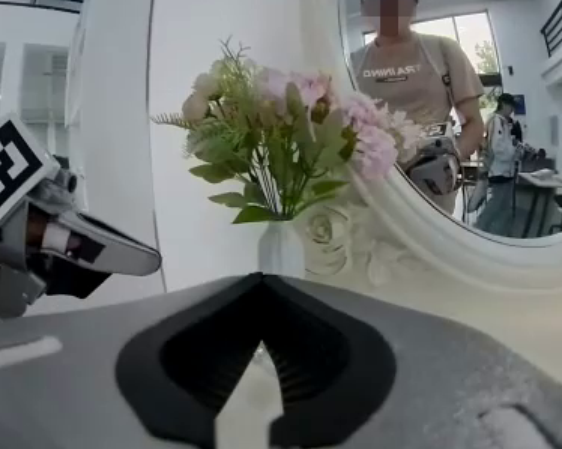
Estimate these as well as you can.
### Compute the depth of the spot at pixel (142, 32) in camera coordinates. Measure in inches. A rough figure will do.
23 in

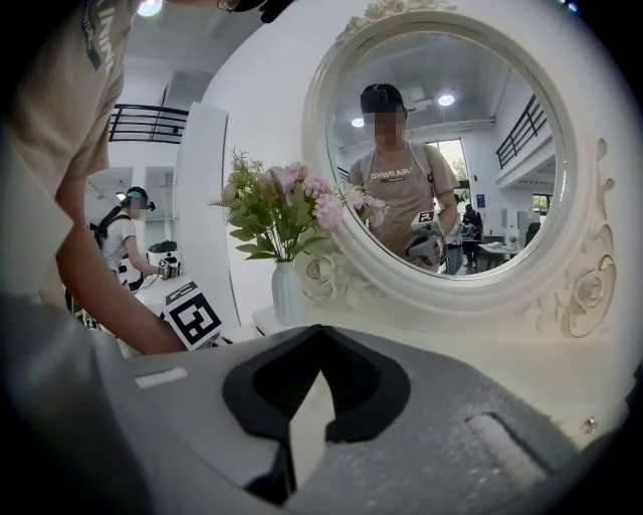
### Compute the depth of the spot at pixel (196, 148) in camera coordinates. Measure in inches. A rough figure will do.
24 in

